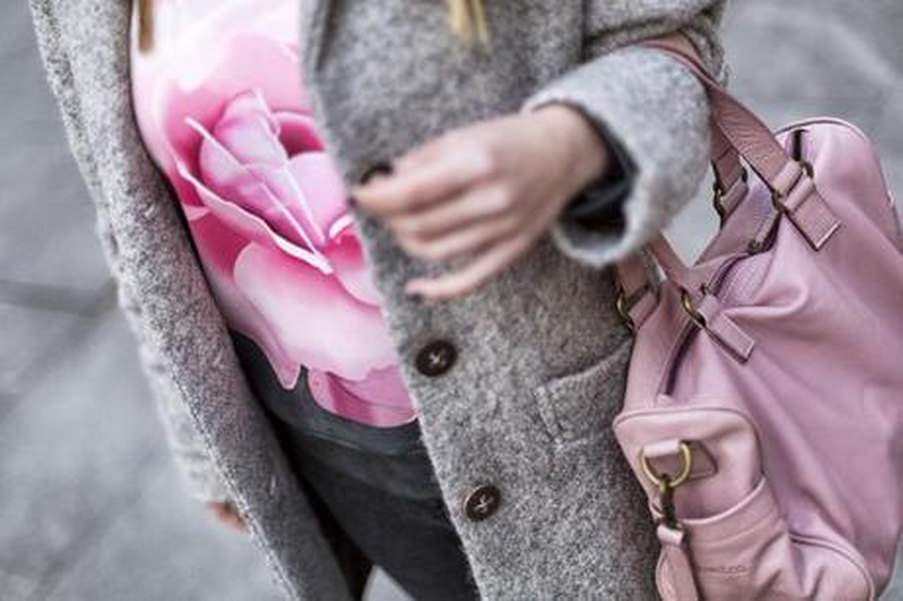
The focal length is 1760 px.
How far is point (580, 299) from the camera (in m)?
1.092
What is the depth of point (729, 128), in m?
1.082
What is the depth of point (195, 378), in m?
1.277
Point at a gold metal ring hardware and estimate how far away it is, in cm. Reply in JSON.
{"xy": [664, 476], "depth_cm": 107.8}
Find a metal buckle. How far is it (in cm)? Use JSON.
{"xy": [668, 484], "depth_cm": 107.5}
